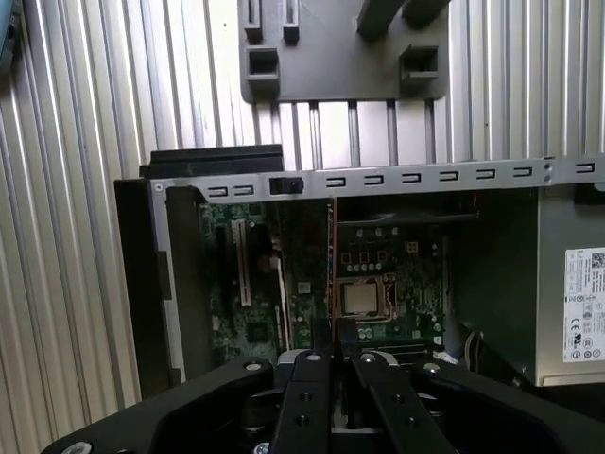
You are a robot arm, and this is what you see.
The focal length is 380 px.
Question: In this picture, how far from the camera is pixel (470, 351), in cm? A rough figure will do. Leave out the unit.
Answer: 40

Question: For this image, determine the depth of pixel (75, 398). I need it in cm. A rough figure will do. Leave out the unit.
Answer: 41

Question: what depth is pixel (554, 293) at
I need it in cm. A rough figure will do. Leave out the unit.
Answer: 25

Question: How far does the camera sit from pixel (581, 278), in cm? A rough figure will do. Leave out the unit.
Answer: 24

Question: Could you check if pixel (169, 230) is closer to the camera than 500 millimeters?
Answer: Yep.

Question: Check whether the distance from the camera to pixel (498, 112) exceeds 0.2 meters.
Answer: Yep.

